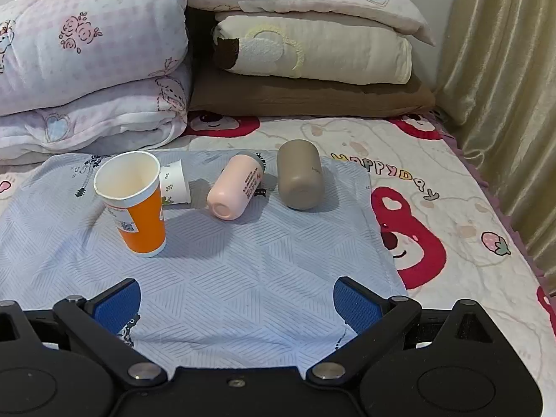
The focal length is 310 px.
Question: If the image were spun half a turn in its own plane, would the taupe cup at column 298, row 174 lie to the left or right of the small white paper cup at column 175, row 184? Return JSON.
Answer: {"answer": "left"}

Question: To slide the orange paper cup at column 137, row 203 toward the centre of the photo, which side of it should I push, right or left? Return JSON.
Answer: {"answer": "left"}

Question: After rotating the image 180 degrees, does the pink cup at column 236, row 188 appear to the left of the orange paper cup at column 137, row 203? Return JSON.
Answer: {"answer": "yes"}

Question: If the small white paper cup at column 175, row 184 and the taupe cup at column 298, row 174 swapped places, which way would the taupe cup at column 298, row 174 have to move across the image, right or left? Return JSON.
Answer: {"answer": "left"}

